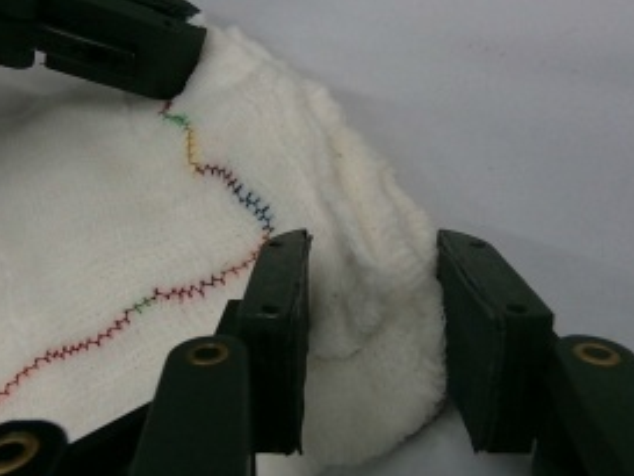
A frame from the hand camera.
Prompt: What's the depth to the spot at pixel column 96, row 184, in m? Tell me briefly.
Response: I'd estimate 0.138m.

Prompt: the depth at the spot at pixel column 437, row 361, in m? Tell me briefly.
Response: It's roughly 0.088m from the lens.

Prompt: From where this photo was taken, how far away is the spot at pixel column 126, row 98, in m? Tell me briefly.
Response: Roughly 0.160m.

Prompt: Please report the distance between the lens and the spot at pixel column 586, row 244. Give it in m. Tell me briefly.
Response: Roughly 0.111m.

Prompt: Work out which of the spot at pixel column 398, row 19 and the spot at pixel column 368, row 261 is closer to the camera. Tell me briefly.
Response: The spot at pixel column 368, row 261, it seems.

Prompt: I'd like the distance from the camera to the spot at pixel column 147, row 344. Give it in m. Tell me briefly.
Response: About 0.100m.

